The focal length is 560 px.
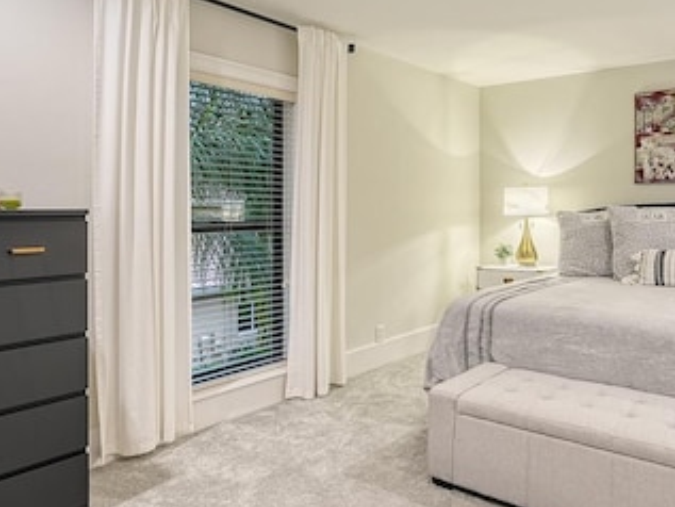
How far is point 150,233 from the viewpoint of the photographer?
3.16 meters

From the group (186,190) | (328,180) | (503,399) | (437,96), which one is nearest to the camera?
(503,399)

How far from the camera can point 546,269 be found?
4617 mm

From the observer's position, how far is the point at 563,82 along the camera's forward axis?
4784 mm

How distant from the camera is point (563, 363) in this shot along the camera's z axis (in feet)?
8.37

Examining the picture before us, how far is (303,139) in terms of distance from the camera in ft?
12.7

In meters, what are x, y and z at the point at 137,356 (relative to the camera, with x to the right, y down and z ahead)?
(-0.95, 0.51, 3.13)

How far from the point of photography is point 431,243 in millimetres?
5016

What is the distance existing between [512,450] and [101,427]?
6.58ft

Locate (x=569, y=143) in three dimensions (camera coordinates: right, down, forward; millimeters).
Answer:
(2124, -1005, 4785)

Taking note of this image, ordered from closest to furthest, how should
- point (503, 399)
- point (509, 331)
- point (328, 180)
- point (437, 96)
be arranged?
point (503, 399) < point (509, 331) < point (328, 180) < point (437, 96)

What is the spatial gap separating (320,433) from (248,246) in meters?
1.30

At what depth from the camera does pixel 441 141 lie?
16.5 feet

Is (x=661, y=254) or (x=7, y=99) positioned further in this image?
(x=661, y=254)

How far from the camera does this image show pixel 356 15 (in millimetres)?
3626

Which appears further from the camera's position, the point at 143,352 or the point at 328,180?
the point at 328,180

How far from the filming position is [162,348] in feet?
10.7

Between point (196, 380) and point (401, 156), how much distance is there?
2296 mm

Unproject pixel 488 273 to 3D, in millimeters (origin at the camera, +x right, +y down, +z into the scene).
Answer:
(1347, 178, 4805)

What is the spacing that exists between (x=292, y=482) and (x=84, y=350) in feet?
3.46

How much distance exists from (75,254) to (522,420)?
1901 millimetres

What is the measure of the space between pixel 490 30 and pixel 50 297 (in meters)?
3.00

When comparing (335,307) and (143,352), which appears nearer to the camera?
(143,352)
